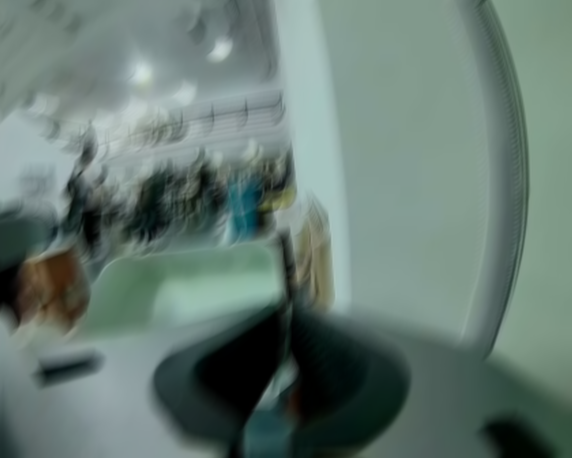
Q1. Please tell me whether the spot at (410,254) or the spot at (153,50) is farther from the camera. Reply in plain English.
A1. Checking the spot at (410,254) against the spot at (153,50), the farther from the camera turns out to be the spot at (153,50).

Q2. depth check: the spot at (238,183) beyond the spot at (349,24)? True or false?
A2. True

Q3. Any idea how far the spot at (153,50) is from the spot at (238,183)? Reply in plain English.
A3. A straight line from the spot at (153,50) to the spot at (238,183) would be 540.3 centimeters long.

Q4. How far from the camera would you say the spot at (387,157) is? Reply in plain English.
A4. From the viewpoint of this photo, the spot at (387,157) is 15.6 centimeters away.

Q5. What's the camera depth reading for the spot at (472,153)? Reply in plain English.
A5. The spot at (472,153) appears at a camera distance of 14.9 centimeters.

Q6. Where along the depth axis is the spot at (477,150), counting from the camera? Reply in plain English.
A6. The spot at (477,150) lies at roughly 14.7 centimeters from the camera.

